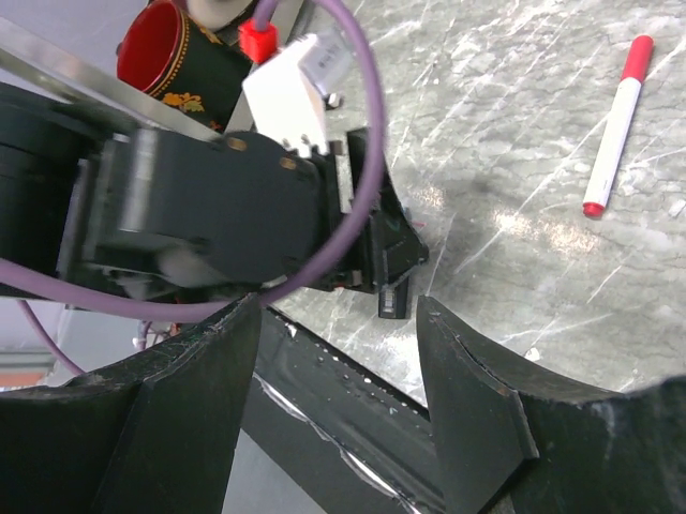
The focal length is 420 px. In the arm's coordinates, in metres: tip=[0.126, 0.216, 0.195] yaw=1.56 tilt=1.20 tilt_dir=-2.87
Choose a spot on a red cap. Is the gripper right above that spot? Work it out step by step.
Red cap: at (641, 47)
Where the gripper would land: (505, 331)
Gap right in the image ≈ 0.106 m
Gap up in the image ≈ 0.180 m
Image right, in the arm's axes = (cos(yaw), sin(yaw)) = (cos(1.56), sin(1.56)) = (0.011, 1.000)
Image up, in the arm's axes = (-sin(yaw), cos(yaw)) = (-1.000, 0.011)
Move = gap right × image right + gap up × image up = 0.106 × (0.011, 1.000) + 0.180 × (-1.000, 0.011) = (-0.179, 0.108) m
New position = tip + move = (0.126, 0.216) + (-0.179, 0.108) = (-0.053, 0.324) m
Distance to move = √((-0.179)² + 0.108²) = 0.209 m
Lined up (within 0.02 m)? 0.209 ≥ 0.02, so no
